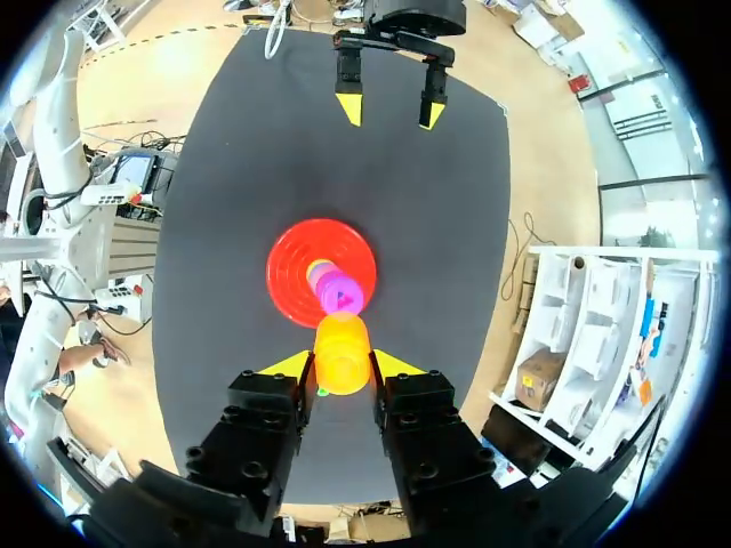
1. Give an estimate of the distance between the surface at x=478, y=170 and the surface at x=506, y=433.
approximately 1.941 m
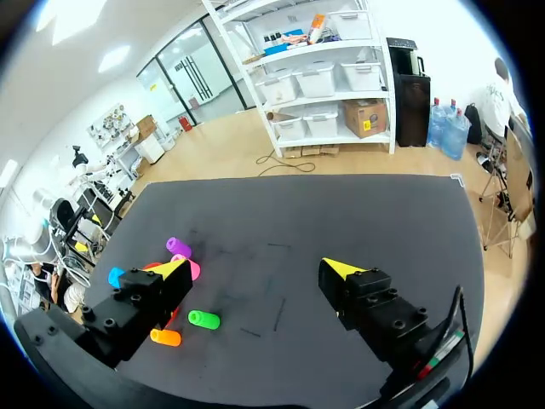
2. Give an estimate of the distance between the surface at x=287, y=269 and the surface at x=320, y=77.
approximately 1.265 m
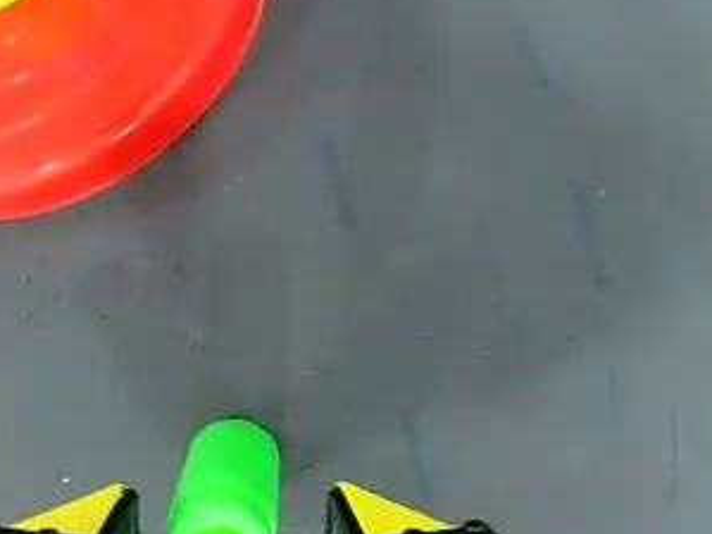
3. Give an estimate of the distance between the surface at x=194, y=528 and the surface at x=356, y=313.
approximately 0.081 m
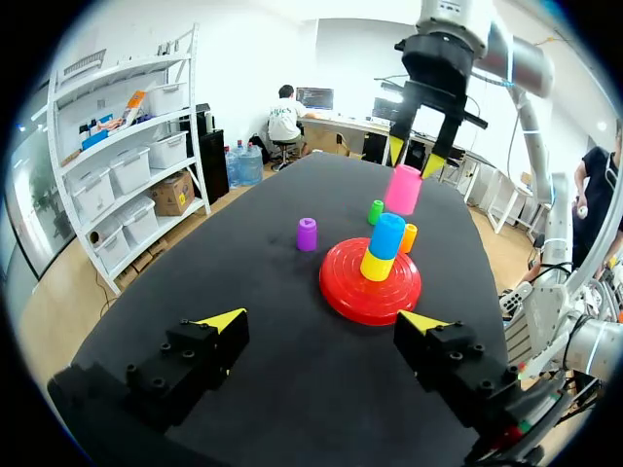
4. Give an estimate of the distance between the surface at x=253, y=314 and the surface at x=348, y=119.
approximately 2.871 m
